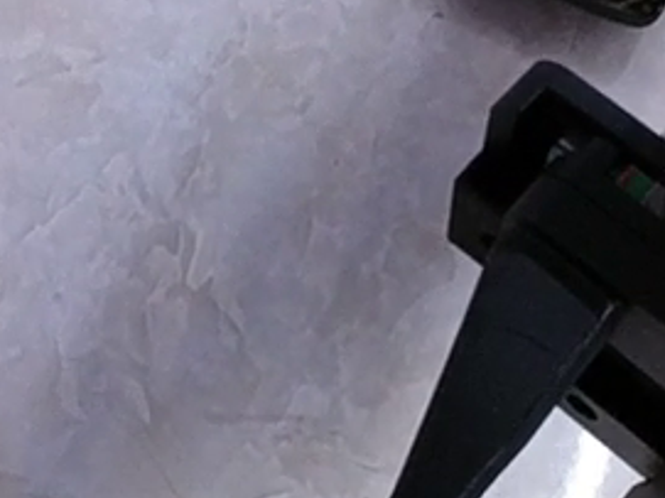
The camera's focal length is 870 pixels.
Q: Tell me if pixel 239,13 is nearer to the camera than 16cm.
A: no
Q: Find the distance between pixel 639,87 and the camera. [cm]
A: 38.9
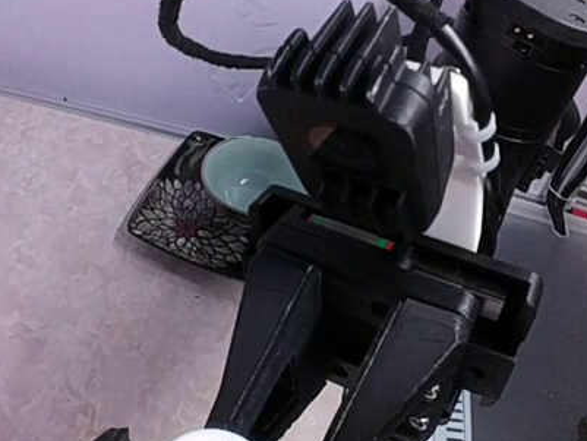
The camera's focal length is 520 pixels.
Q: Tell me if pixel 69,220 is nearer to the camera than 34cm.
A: no
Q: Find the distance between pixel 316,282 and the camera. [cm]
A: 15.1
